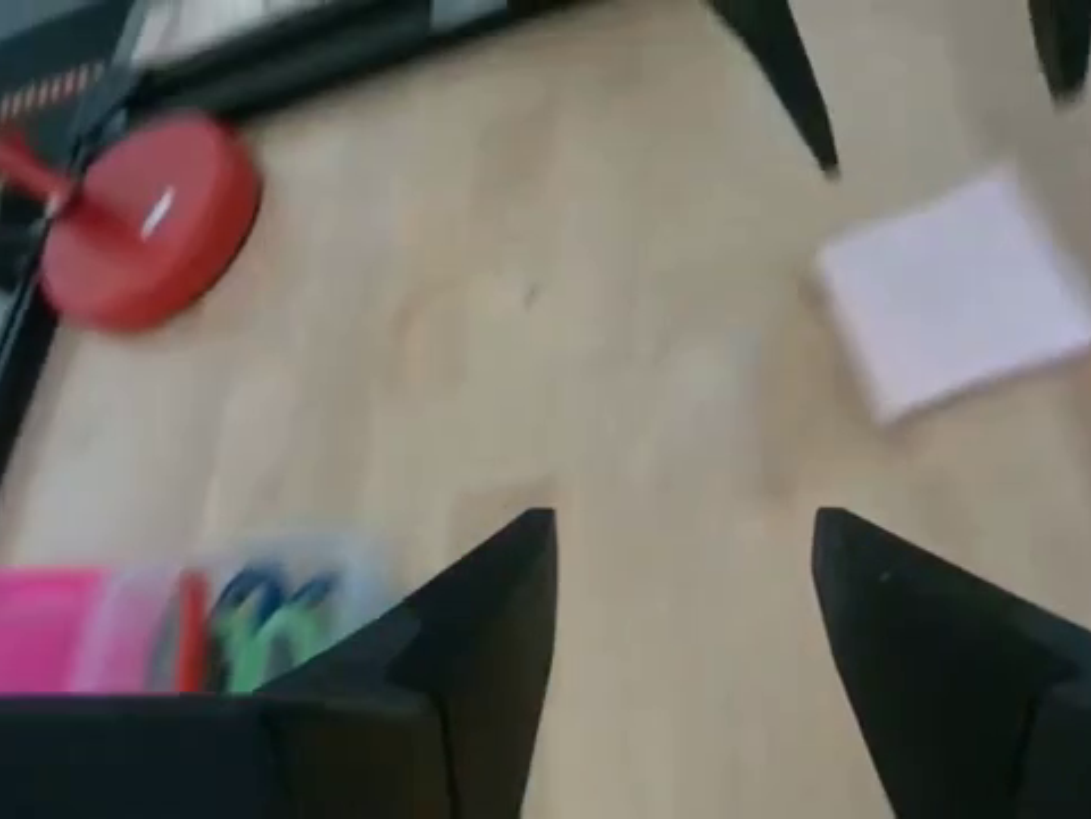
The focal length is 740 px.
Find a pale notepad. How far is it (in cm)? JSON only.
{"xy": [962, 303], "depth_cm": 25.9}
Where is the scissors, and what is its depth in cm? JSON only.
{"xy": [269, 615], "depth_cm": 27.8}
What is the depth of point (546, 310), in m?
0.335
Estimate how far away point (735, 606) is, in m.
0.255
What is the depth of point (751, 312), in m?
0.299
